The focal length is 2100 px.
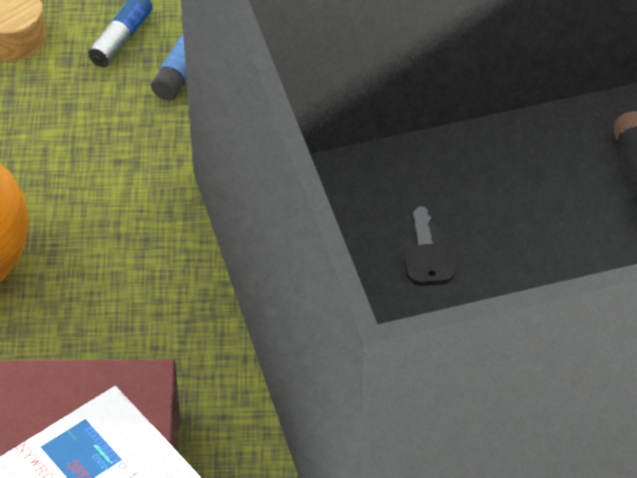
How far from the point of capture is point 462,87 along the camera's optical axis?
3.675 ft

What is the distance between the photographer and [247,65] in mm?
879

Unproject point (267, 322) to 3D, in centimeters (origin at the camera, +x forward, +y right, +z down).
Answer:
(98.2, -2.4, 3.9)

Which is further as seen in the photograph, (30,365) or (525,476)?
(30,365)

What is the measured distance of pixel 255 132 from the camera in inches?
35.33

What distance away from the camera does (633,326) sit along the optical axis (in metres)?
0.807

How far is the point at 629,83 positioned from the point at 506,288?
164mm

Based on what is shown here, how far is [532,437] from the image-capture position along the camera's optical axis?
845 mm

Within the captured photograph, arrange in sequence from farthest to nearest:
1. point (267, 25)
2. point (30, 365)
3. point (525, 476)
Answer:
point (267, 25)
point (30, 365)
point (525, 476)

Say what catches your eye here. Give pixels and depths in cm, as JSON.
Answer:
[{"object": "battery", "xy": [118, 32], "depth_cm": 117.2}]

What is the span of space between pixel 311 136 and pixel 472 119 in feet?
0.302

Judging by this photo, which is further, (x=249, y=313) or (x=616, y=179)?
(x=616, y=179)

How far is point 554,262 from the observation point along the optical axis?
107.5 cm

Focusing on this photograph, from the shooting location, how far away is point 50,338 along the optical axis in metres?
1.048

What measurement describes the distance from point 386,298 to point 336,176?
8.7cm

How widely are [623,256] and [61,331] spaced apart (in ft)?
0.948

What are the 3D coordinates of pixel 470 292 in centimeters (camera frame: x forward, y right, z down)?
(106.2, 7.7, 2.7)

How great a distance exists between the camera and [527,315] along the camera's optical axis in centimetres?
78.1
